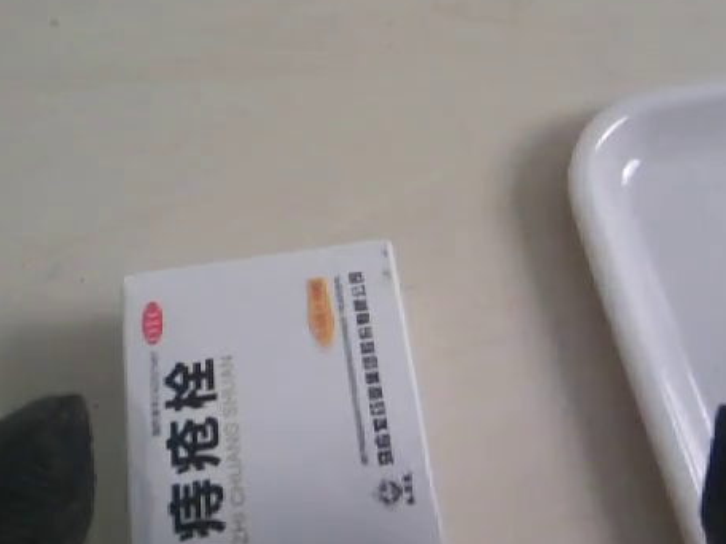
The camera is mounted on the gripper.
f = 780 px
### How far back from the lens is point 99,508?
7.3in

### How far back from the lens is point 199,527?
5.5in

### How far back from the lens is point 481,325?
8.0in

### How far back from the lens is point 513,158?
8.8in

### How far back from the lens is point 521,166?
8.7in

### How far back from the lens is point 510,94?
9.1in

